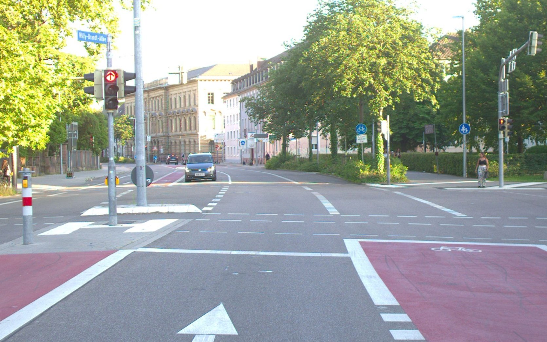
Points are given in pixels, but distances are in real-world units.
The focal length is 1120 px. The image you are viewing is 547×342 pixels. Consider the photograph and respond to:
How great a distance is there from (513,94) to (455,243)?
3122 cm

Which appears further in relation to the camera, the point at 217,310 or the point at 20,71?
the point at 20,71

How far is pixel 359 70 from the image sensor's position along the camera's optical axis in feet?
176

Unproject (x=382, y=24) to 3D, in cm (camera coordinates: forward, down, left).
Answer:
(5391, -700, -523)

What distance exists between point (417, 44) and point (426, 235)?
110 feet

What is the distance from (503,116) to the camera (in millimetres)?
59586

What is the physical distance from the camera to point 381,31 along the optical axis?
52.9 metres

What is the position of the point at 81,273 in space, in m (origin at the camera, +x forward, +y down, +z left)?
(13.93, 1.26, 2.38)

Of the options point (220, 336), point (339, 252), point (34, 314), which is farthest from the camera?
point (339, 252)

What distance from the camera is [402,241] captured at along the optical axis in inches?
768

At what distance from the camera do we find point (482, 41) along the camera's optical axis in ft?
219

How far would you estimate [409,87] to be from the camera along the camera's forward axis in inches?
2131

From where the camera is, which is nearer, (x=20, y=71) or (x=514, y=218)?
(x=514, y=218)

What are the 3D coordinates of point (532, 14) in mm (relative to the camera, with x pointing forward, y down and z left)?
(59698, -8258, -13807)

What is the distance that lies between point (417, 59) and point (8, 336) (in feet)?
150

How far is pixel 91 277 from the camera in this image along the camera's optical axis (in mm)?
13408

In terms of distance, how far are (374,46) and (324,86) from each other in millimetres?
9657

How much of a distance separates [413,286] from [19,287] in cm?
451

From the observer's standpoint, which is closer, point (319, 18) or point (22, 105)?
point (22, 105)

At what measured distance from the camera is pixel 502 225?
25174mm

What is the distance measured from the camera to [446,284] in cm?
1323

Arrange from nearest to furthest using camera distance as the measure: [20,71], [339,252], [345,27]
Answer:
[339,252], [20,71], [345,27]

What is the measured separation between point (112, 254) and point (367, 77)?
138ft
